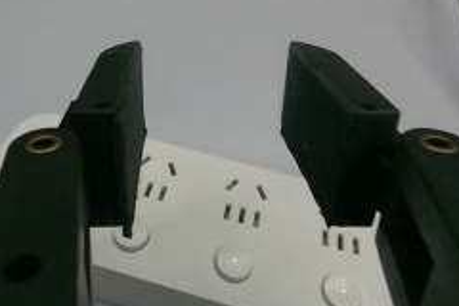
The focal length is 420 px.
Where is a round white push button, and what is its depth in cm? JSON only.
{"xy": [232, 261], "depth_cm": 16.6}
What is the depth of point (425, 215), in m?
0.06
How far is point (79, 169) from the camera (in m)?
0.07
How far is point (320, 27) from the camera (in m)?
0.36
